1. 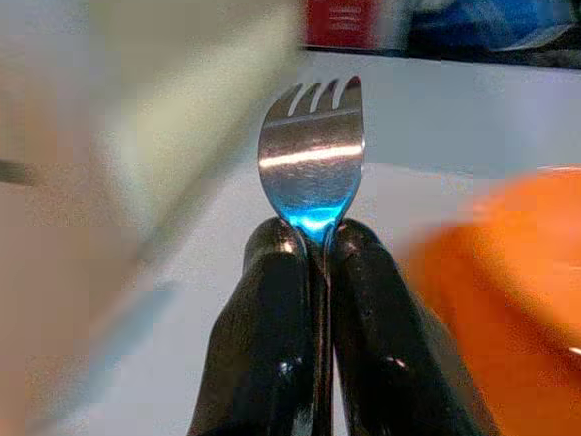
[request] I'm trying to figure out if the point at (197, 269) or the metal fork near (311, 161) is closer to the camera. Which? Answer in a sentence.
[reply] Between the point at (197, 269) and the metal fork near (311, 161), the one closer to the camera is the metal fork near (311, 161).
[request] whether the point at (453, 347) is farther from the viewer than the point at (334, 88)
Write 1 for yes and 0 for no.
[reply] 0
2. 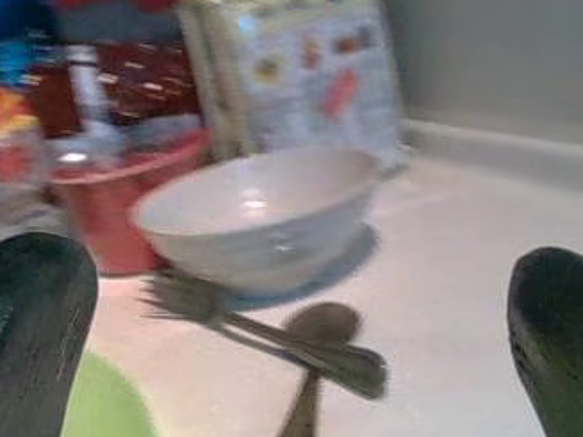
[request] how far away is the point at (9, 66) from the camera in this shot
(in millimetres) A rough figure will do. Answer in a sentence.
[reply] The camera is separated from the point at (9, 66) by 644 millimeters.
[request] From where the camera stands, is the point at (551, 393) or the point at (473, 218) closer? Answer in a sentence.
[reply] Of the two, the point at (551, 393) and the point at (473, 218), the one nearest the camera is the point at (551, 393).
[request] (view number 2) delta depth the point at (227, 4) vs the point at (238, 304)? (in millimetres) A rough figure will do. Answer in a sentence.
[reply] With the point at (238, 304) set to zero depth, the point at (227, 4) sits at 97 millimeters.
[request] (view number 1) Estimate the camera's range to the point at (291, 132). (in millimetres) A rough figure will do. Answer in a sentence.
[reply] From the lens, the point at (291, 132) is about 112 millimeters away.
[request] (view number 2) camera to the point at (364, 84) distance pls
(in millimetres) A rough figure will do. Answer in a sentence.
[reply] The point at (364, 84) is at a depth of 577 millimeters.
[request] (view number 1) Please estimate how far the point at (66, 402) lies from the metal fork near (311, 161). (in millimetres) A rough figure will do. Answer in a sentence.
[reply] The direct distance between the point at (66, 402) and the metal fork near (311, 161) works out to 184 millimeters.
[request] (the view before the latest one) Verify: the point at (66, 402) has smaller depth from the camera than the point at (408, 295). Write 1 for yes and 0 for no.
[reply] 0
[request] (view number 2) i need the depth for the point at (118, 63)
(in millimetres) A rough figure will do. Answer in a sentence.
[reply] The distance between the camera and the point at (118, 63) comes out to 582 millimeters.
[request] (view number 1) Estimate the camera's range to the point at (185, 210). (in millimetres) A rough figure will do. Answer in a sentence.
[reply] The z-distance from the camera to the point at (185, 210) is 323 millimeters.
